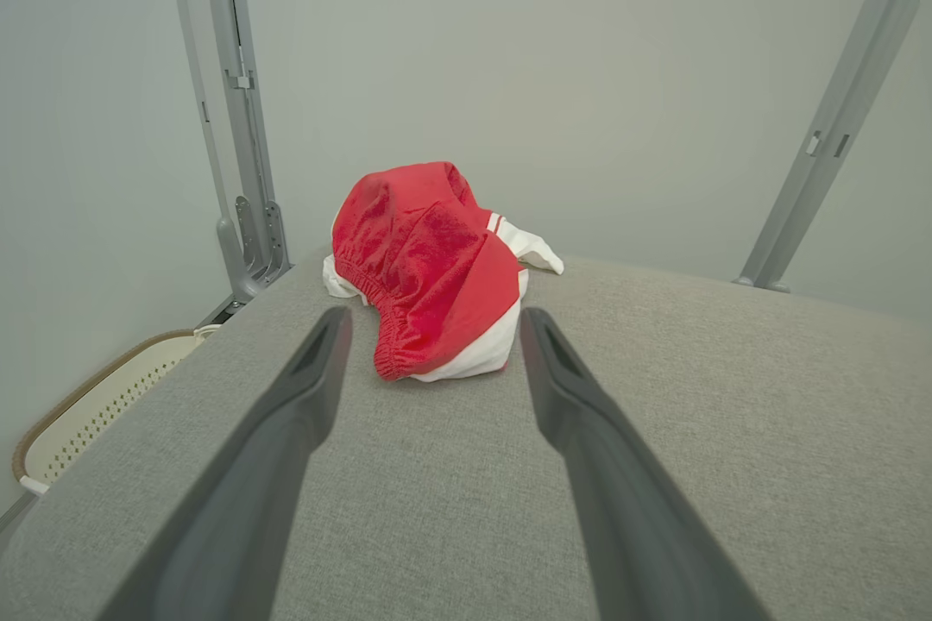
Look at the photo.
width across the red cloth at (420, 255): 12 cm
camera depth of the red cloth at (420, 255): 32 cm
